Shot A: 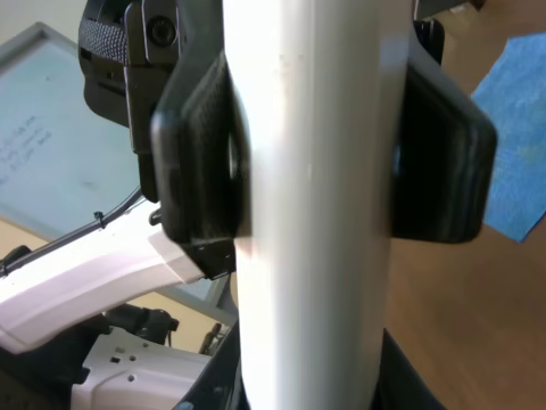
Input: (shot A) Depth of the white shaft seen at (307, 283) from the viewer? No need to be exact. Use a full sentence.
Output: The camera is separated from the white shaft seen at (307, 283) by 0.06m.
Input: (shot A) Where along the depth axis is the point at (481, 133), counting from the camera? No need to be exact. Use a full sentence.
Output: The z-distance from the camera to the point at (481, 133) is 0.06m.
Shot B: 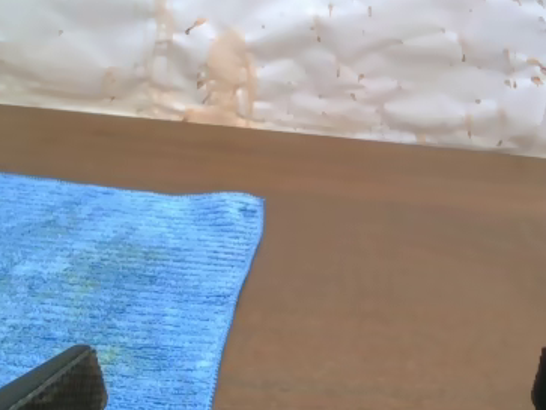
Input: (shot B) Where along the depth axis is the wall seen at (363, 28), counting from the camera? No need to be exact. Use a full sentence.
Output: The wall seen at (363, 28) sits 0.56m from the camera.
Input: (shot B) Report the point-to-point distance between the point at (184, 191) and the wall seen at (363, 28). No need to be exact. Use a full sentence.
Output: The point at (184, 191) and the wall seen at (363, 28) are 0.28m apart.
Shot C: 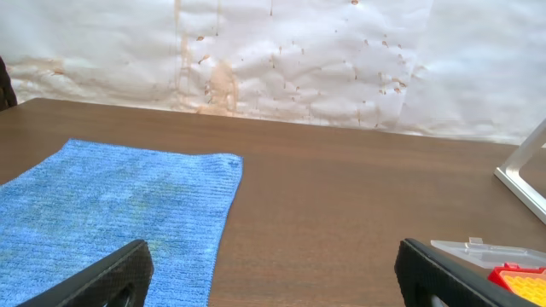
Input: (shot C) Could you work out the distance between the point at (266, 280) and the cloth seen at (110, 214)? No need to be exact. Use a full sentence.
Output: The point at (266, 280) and the cloth seen at (110, 214) sit about 0.20m from each other.
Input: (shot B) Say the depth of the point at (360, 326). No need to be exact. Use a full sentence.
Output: The point at (360, 326) lies at roughly 0.34m from the camera.
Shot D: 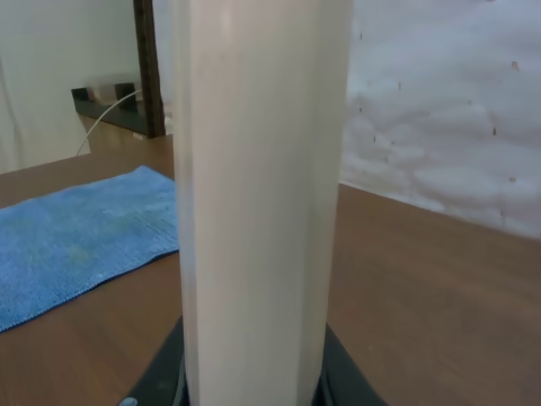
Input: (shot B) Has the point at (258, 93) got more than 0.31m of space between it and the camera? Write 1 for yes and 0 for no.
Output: 1
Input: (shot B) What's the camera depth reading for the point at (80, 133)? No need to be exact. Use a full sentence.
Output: The point at (80, 133) has a depth from the camera of 0.58m.
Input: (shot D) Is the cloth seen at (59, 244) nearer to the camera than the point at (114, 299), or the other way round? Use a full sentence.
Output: In the comparison between the point at (114, 299) and the cloth seen at (59, 244), the closer to the camera is the point at (114, 299).
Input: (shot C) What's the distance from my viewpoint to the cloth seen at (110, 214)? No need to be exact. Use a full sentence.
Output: The cloth seen at (110, 214) is at a depth of 0.33m.
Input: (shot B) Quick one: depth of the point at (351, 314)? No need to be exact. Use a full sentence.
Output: The scene depth at the point at (351, 314) is 0.35m.
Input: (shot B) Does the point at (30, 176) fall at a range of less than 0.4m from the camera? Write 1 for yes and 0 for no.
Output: 0
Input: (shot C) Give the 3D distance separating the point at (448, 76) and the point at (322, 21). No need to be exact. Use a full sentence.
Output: The distance of the point at (448, 76) from the point at (322, 21) is about 0.29m.
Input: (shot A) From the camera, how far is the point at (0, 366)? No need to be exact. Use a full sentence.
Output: The picture puts the point at (0, 366) at a depth of 0.31m.
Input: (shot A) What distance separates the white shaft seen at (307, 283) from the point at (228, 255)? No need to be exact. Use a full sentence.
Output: The distance separating the white shaft seen at (307, 283) and the point at (228, 255) is roughly 0.19m.
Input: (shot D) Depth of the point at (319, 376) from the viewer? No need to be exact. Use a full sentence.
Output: From where the picture was taken, the point at (319, 376) is about 0.07m away.
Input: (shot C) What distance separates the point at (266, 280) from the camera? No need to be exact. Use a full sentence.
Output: In camera coordinates, the point at (266, 280) has a depth of 0.28m.
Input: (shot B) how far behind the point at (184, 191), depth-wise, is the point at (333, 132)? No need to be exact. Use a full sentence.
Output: The depth offset of the point at (333, 132) relative to the point at (184, 191) is 0.14m.
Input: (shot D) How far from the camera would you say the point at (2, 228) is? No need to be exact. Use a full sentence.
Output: The distance from the camera to the point at (2, 228) is 0.48m.
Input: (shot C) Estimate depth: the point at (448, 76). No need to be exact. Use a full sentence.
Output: The point at (448, 76) is at a depth of 0.57m.
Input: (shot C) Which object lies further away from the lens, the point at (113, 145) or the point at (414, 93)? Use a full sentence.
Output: Between the point at (113, 145) and the point at (414, 93), the more distant from the lens is the point at (414, 93).
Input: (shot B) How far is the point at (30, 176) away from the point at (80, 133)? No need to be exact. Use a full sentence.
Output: From the point at (30, 176) to the point at (80, 133) it is 0.11m.
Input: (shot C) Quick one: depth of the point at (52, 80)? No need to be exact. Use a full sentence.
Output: The z-distance from the camera to the point at (52, 80) is 0.61m.
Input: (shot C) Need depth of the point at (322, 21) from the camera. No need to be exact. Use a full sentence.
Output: Relative to the camera, the point at (322, 21) sits at a depth of 0.53m.
